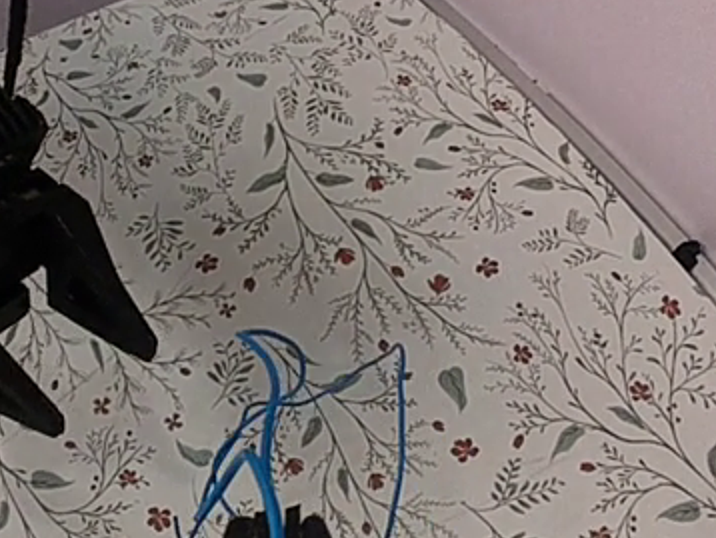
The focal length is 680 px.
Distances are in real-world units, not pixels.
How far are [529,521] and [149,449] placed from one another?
0.252m

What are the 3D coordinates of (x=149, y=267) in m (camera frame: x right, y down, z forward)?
(-0.162, 0.000, 0.513)

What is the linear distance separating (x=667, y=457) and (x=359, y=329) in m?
0.236

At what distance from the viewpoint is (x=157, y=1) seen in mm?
706

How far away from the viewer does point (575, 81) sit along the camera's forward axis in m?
0.583

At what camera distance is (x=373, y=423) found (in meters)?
0.446

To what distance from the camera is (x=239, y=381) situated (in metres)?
0.463

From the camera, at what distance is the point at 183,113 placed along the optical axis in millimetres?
605

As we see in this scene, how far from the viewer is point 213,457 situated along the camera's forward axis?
1.421ft

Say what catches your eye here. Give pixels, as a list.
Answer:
- blue cable [401, 443]

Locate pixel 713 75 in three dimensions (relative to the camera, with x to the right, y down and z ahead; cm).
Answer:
(26.0, -13.1, 43.5)

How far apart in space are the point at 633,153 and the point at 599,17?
0.395 feet

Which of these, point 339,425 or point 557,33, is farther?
point 557,33

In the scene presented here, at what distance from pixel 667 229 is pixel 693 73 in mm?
135

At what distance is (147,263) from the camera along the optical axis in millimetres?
515

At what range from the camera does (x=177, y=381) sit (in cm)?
46.2

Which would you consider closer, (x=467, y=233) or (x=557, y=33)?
(x=467, y=233)

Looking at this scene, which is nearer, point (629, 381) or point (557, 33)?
point (629, 381)
